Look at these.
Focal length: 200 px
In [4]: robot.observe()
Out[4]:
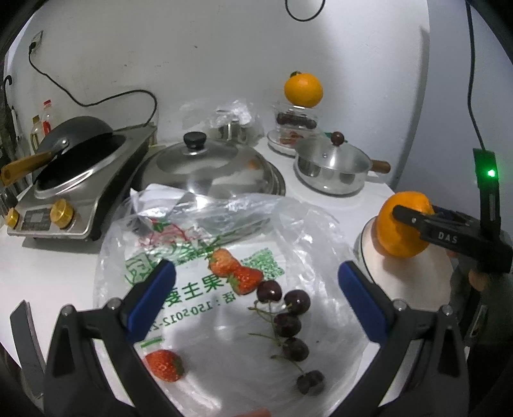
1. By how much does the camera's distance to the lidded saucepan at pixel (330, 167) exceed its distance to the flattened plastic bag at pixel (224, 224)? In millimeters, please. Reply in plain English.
Just about 101 mm.
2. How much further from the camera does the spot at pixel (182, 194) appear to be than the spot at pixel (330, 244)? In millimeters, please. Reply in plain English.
Around 39 mm deeper.
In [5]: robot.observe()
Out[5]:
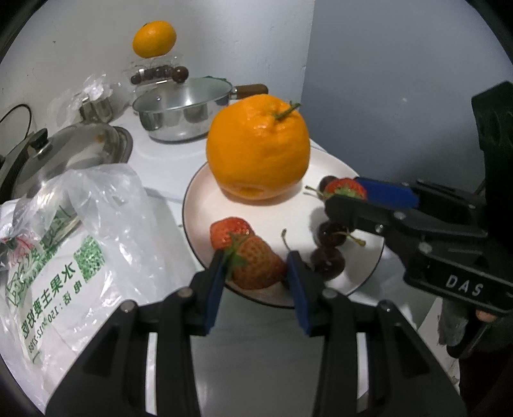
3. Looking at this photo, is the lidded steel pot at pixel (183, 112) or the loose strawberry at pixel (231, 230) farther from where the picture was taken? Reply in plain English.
It would be the lidded steel pot.
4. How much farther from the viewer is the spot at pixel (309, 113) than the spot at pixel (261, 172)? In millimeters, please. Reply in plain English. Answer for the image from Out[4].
My estimate is 90 mm.
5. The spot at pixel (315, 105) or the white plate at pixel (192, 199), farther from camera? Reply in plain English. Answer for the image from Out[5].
That's the spot at pixel (315, 105).
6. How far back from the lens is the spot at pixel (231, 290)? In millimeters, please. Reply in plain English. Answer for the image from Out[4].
Its depth is about 212 mm.
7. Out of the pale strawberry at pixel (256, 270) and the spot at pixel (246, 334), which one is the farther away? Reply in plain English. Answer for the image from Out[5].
It would be the spot at pixel (246, 334).
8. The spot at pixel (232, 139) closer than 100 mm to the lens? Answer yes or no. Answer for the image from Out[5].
no
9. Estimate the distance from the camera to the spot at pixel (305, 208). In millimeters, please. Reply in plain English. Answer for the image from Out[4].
I'd say 206 mm.
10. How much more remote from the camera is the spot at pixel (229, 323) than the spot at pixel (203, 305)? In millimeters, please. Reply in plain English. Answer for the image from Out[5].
Approximately 59 mm.
